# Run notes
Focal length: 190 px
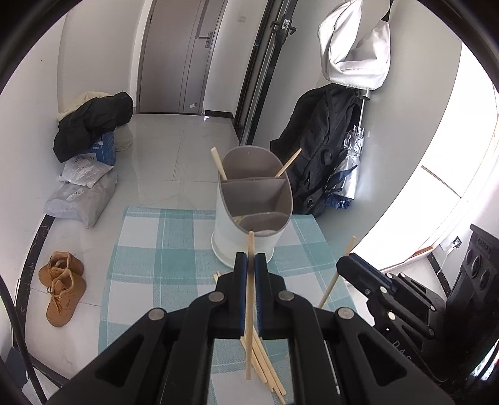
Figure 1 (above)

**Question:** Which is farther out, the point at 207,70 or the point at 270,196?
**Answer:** The point at 207,70.

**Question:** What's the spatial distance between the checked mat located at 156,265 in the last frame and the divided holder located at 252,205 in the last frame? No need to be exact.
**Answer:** 19 cm.

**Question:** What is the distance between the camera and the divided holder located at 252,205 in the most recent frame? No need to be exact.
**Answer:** 30 cm.

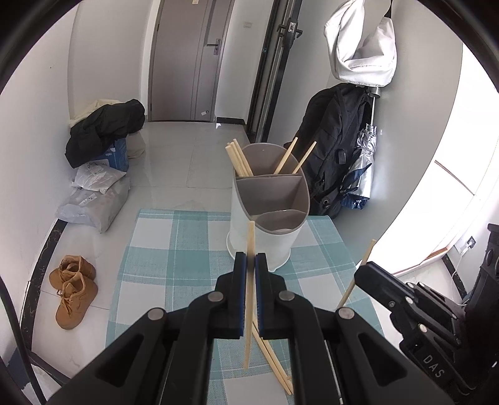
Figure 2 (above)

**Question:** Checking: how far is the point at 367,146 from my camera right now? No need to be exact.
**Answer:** 39 cm.

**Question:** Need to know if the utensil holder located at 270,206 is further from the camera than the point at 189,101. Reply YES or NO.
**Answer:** NO.

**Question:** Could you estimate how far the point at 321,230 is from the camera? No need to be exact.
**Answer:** 42 cm.

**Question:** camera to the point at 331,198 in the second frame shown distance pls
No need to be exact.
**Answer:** 49 cm.

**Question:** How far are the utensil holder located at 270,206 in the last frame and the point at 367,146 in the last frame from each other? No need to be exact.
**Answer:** 32 cm.

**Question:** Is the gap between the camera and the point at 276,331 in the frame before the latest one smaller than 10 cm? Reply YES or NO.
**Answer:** YES.

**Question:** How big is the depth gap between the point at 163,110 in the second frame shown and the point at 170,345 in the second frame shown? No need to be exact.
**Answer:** 193 cm.

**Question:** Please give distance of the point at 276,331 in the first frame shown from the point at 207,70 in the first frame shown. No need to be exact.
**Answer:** 244 cm.

